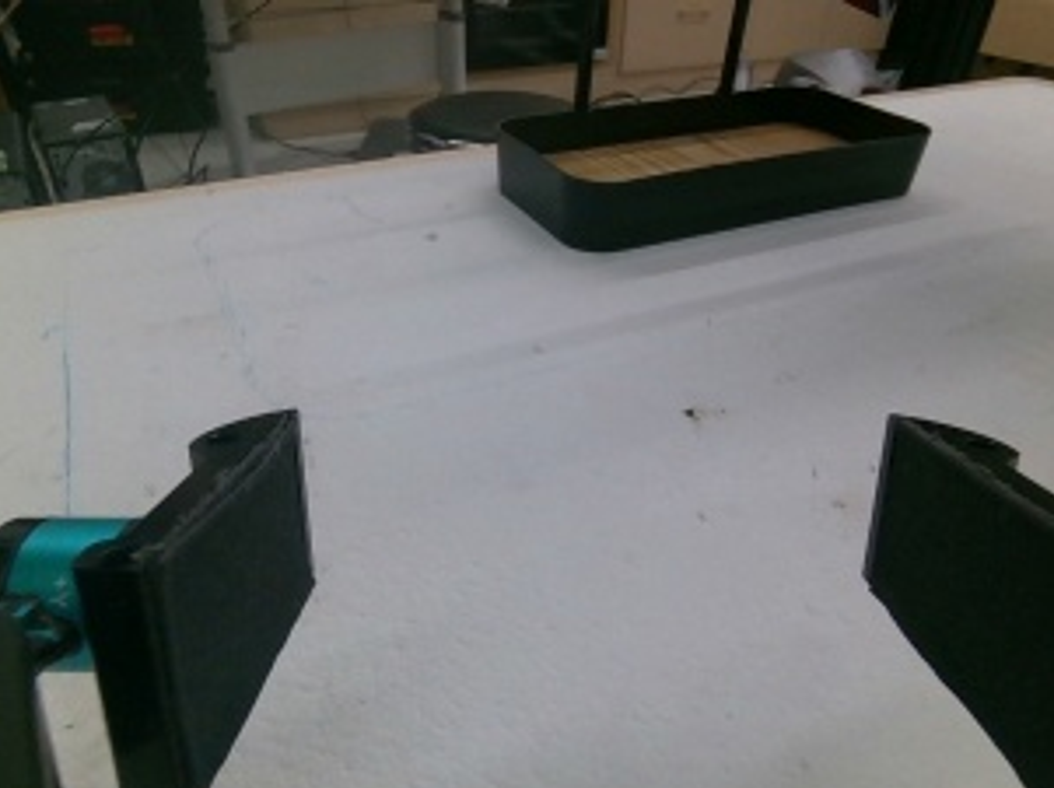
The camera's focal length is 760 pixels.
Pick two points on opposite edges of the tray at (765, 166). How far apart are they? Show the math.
True size: about 20.3 cm
Edge pixels: (503, 190), (921, 144)
Apparent size = sqrt((921 - 503)^2 + (190 - 144)^2) = 421 px
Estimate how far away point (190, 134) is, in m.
2.52
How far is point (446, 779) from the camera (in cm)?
14.1
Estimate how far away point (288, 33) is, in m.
2.01
